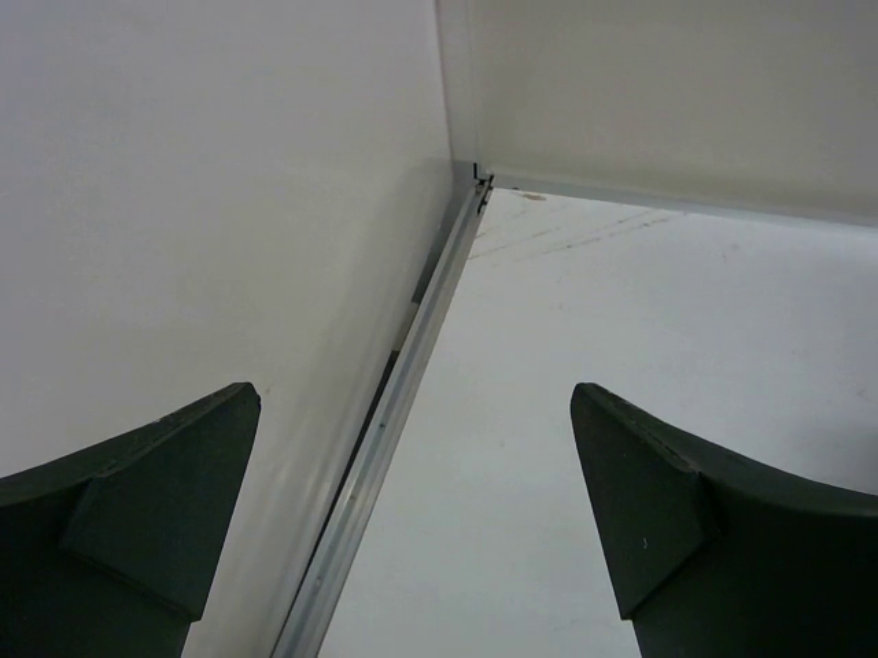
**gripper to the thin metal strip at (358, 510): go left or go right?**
Left.

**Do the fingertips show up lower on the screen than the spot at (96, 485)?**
No.

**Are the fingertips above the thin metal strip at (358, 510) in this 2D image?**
Yes.

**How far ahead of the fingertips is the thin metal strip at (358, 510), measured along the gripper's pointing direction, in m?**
0.119 m.

